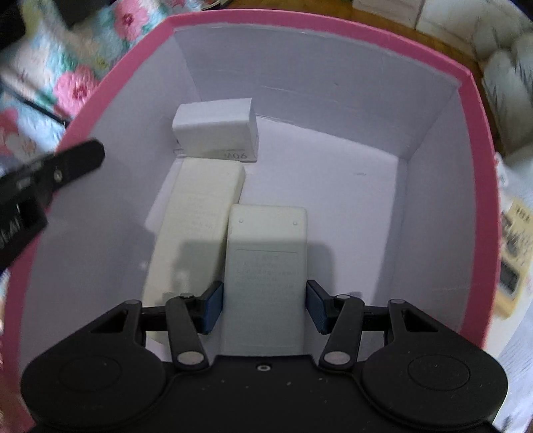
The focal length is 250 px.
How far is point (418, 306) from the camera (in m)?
0.109
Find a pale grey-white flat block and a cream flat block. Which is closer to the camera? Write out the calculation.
Pale grey-white flat block: at (266, 266), depth ≈ 13.4 cm
Cream flat block: at (197, 216), depth ≈ 16.2 cm
Depths: 13.4 < 16.2
Closer: pale grey-white flat block
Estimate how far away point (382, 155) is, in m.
0.185
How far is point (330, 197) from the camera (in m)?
0.184
